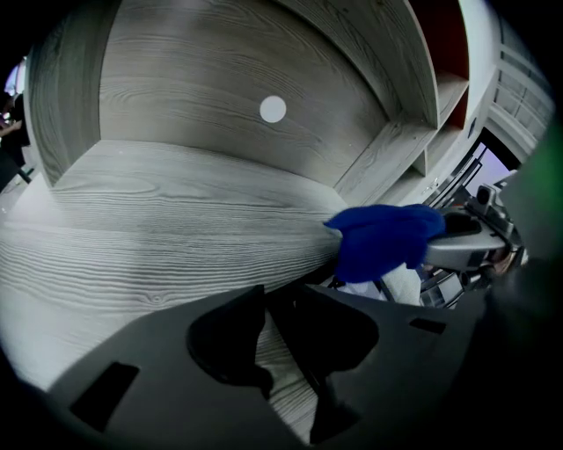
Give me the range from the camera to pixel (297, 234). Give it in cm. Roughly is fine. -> ~18 cm
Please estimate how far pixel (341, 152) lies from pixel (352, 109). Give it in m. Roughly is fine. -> ~0.12 m
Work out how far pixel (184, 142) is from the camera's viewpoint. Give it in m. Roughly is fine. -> ~0.18 m
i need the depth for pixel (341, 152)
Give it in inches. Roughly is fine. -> ~13 in
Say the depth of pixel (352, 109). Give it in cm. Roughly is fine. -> ~22 cm
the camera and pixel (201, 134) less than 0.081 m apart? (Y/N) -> N
